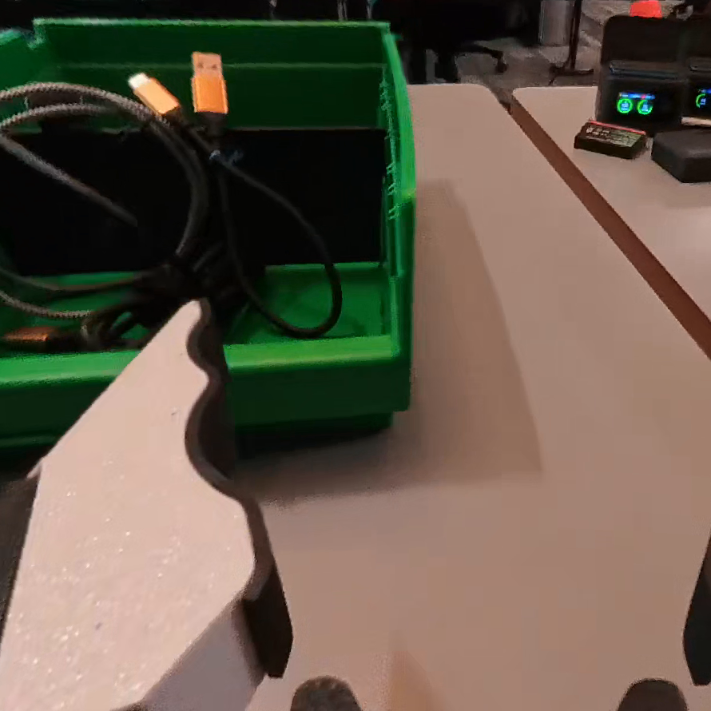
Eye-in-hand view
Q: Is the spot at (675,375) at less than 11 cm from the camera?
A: no
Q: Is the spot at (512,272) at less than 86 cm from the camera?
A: yes
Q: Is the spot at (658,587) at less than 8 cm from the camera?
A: no
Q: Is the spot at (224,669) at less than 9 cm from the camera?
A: yes
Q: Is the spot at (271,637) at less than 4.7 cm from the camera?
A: no
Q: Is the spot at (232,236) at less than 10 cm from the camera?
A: no
